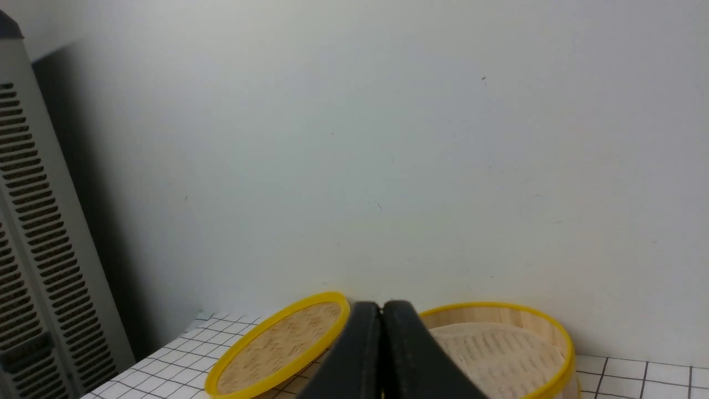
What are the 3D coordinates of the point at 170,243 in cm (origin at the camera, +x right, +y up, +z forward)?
(-43.6, -7.8, 113.1)

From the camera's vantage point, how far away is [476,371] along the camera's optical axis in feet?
2.126

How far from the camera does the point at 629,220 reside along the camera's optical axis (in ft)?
1.945

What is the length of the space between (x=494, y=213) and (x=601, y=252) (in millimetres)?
139

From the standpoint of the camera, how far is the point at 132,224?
1191mm

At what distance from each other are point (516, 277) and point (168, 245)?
79.0 cm

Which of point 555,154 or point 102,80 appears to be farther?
point 102,80

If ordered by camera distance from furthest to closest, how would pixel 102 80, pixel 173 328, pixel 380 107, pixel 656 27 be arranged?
1. pixel 173 328
2. pixel 102 80
3. pixel 380 107
4. pixel 656 27

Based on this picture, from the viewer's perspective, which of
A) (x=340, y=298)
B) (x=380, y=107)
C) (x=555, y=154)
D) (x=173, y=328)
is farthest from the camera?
(x=173, y=328)

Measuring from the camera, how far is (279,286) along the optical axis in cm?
97.5

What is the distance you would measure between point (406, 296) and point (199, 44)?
21.96 inches

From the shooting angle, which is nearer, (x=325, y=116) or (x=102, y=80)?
(x=325, y=116)

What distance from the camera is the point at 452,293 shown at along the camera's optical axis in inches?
30.21

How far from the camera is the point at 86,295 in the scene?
3.681 ft

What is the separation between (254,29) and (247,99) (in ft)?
0.383

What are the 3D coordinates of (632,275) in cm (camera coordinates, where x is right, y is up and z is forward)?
(32.3, -8.1, 61.2)

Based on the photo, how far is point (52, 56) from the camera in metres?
1.124

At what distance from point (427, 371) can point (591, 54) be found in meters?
0.566

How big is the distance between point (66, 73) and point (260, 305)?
0.672m

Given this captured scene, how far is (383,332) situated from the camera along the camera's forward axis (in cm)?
9.9

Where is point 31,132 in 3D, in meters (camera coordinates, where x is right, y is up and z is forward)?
(-0.679, 0.156, 1.028)

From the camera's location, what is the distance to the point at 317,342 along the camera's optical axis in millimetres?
736

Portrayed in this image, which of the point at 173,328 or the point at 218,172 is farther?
the point at 173,328
